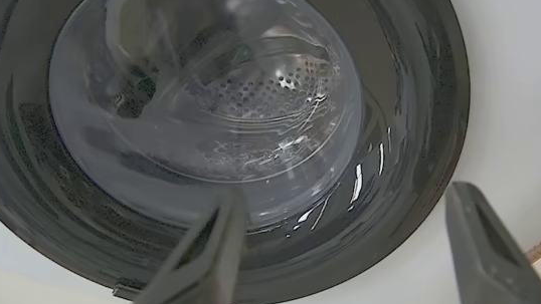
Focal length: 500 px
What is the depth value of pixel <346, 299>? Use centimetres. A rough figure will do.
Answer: The depth is 65 cm.
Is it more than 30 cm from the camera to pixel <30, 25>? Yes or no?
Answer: Yes
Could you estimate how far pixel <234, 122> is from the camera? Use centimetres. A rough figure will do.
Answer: It's 54 cm away.
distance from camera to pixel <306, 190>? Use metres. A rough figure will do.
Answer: 0.56 m, roughly.
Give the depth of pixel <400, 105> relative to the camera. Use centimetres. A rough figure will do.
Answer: The depth is 46 cm.
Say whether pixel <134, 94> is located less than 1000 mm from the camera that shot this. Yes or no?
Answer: Yes
